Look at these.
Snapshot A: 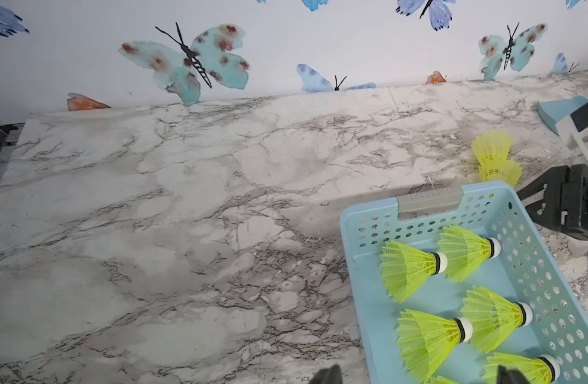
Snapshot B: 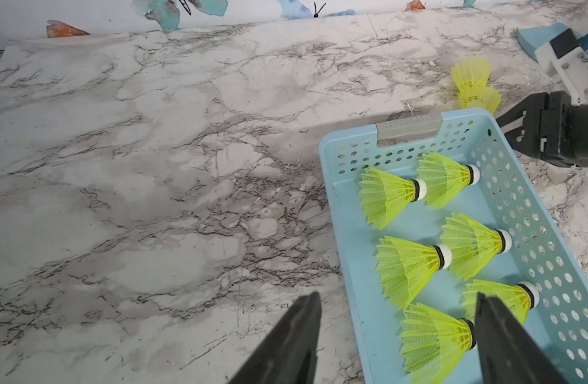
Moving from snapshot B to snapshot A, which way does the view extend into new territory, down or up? up
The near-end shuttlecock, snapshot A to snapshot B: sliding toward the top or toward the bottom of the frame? toward the top
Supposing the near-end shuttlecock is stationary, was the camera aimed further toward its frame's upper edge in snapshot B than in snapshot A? no
